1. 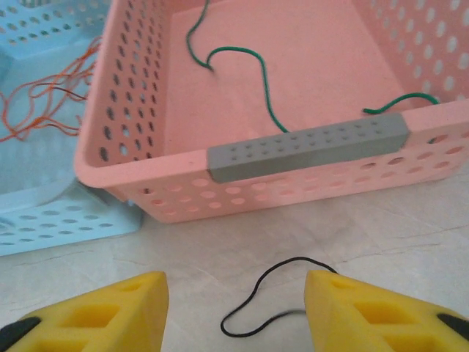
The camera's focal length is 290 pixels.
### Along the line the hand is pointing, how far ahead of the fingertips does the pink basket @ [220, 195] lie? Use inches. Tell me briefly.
3.0in from the fingertips.

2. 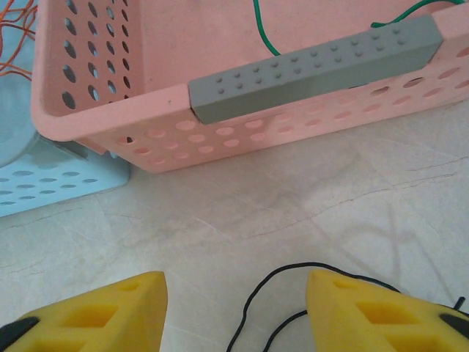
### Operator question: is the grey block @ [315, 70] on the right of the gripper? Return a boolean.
true

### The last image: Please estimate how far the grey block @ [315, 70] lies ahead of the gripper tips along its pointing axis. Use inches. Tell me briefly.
Roughly 1.1in.

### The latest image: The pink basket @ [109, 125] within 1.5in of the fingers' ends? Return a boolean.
false

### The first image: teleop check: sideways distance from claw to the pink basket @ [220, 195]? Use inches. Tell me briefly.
Close to 0.3in left.

